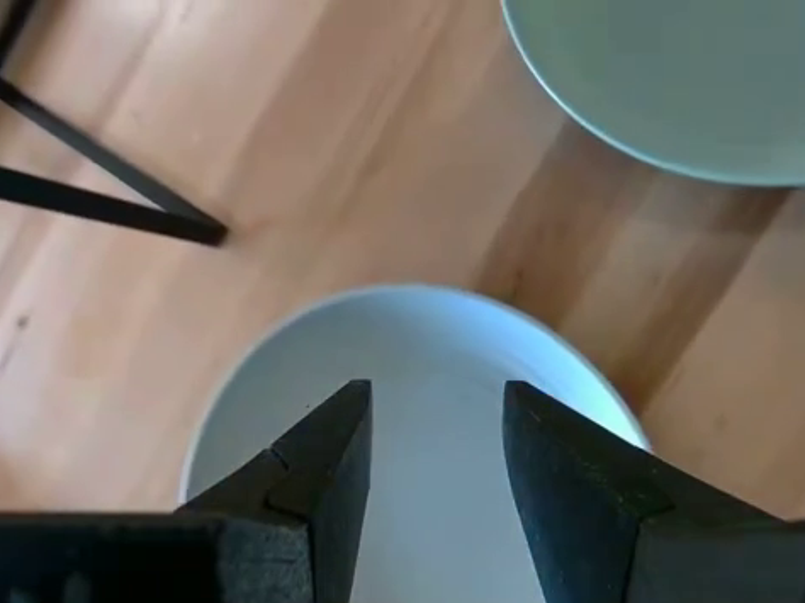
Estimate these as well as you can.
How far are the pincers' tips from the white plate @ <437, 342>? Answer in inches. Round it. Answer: 5 in.
